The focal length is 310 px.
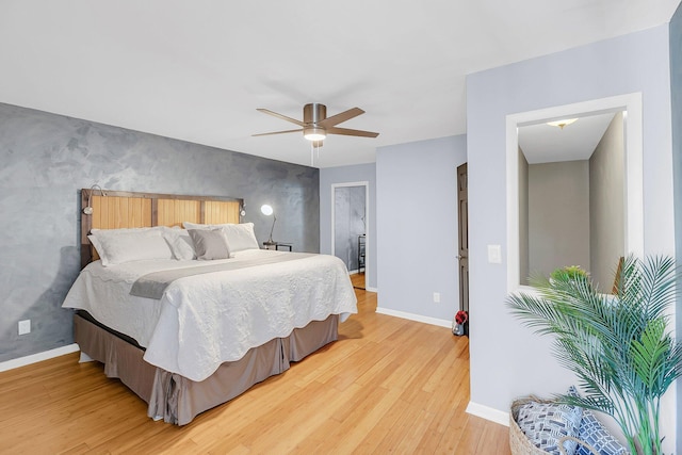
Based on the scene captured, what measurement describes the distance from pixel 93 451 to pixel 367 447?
159 cm

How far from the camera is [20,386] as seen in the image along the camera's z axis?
98.0 inches

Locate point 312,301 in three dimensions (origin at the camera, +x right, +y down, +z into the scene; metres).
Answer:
(-0.28, 0.73, 3.05)

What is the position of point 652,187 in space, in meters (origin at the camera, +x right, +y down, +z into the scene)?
(1.64, -0.21, 1.61)

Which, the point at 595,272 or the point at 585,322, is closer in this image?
the point at 585,322

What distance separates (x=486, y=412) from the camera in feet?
6.84

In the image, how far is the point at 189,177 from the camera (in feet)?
13.5

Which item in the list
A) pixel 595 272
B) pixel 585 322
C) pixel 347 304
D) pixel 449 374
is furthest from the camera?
pixel 595 272

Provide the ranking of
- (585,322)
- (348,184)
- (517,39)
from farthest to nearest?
(348,184) → (517,39) → (585,322)

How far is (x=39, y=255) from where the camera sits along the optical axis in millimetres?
2938

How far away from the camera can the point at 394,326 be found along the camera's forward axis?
3.91 meters

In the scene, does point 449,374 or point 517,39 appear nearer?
point 517,39

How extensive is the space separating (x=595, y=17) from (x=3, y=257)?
468cm

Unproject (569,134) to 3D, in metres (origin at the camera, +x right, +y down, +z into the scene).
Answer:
(2.58, -1.05, 3.47)

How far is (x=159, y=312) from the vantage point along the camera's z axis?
204cm

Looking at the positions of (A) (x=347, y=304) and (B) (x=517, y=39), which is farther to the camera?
(A) (x=347, y=304)

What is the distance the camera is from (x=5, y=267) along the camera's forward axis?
109 inches

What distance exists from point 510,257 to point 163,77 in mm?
2759

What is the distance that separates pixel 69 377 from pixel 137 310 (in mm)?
1154

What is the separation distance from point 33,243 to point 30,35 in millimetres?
2036

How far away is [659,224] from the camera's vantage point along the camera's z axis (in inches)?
62.7

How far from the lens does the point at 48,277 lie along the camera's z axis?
2.98 meters

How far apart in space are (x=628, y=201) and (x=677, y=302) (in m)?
0.54
